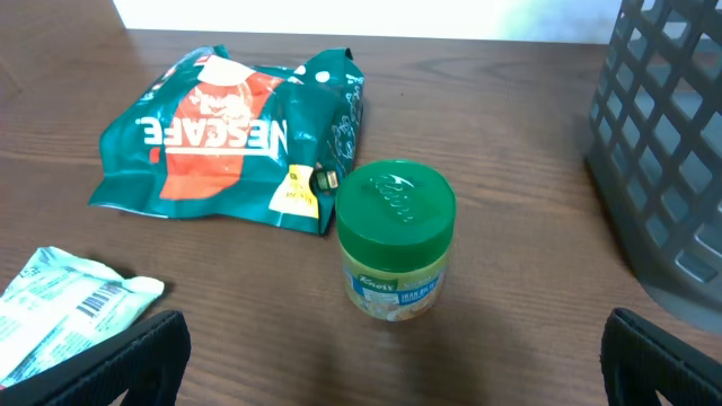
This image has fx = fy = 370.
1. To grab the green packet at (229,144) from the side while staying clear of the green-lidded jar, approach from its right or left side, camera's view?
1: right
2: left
2
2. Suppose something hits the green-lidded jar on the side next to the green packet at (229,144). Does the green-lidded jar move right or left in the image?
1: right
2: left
1
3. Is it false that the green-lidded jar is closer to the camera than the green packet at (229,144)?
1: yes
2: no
2
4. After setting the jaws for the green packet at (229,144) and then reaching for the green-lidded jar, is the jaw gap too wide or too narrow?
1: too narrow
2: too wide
2
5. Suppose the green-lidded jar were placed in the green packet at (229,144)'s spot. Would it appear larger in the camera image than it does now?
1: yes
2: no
2
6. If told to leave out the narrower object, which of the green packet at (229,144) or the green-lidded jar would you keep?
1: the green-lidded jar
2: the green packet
2
